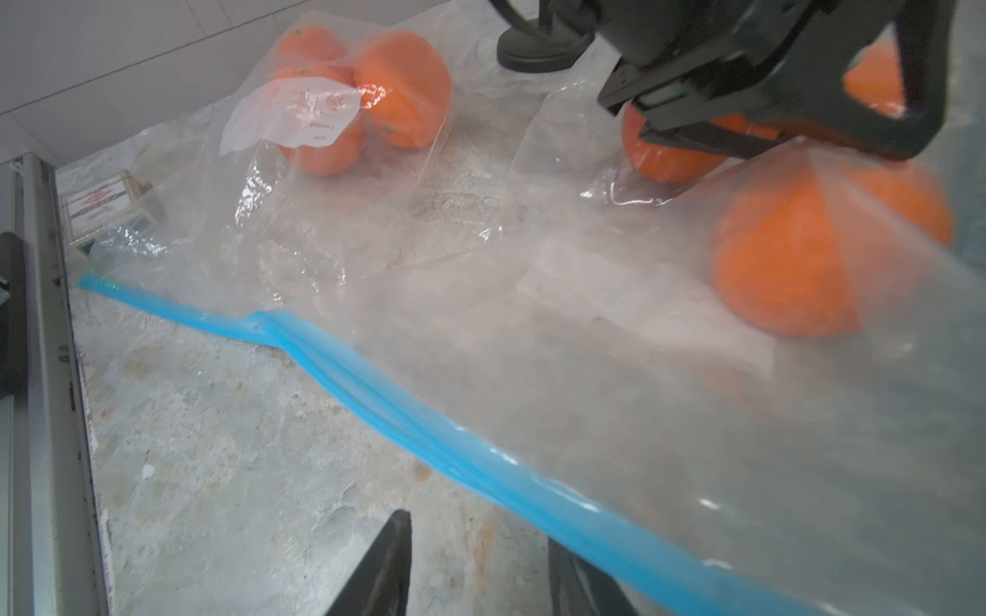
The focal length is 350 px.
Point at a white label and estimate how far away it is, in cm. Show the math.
Position in the image: (296, 112)
Endpoints: (286, 78), (291, 147)
Apparent size = √((291 − 286)² + (147 − 78)²) = 69 px
Actual size ≈ 5.4 cm
Depth = focal length × actual size ÷ apparent size = 350 × 5.4 ÷ 69 = 27.4 cm
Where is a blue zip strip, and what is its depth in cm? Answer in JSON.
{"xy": [330, 362], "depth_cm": 20.0}
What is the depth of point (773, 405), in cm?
16.2
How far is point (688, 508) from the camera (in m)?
0.14
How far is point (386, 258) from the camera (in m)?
0.25
